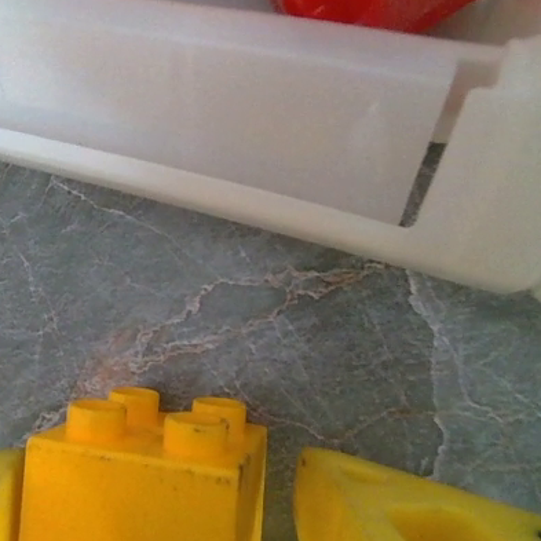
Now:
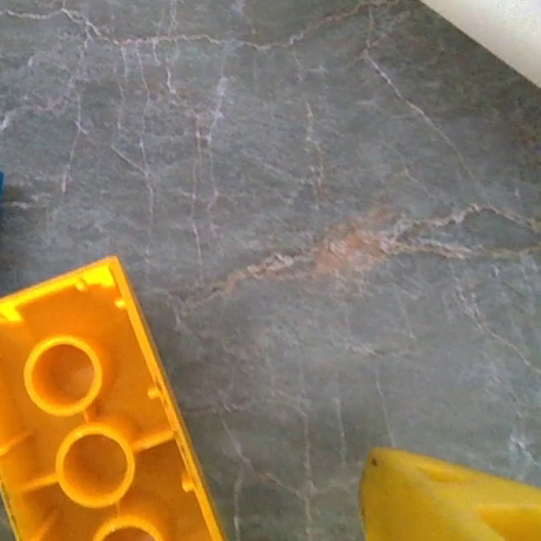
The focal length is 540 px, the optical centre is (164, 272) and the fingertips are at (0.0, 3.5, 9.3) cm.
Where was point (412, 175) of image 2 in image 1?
[134, 282]
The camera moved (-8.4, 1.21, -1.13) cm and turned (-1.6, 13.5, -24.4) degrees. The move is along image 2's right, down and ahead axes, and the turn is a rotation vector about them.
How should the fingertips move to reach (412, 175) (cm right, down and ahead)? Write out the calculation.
In image 1: (134, 282)
Lens distortion: small
Without the rotation = (134, 282) rotated by (1.6, -13.5, 24.4) degrees = (8, 226)
Disparity in x = 8 - 412 = -404 px
Pixels from centre = 8 - 164 = -156 px
Depth = (focal length * move right - pixels from centre * move ahead) / disparity = (540 * (-8.4) - (-156) * (-1.13)) / (-404) = (-4536 - 176.28) / (-404) = -4712.28 / (-404) = 11.7 cm
Right of the camera = (x - centre x) * depth / focal length = (412 - 164) * 11.7 / 540 = 5.4 cm
Down from the camera = (y - centre y) * depth / focal length = (175 - 272) * 11.7 / 540 = -2.1 cm
From the fingertips = (right, down, depth) - fingertips = (5.4, -2.1, 11.7) - (0.0, 3.5, 9.3) = (5.4, -5.6, 2.4) cm
Between the fingers? no
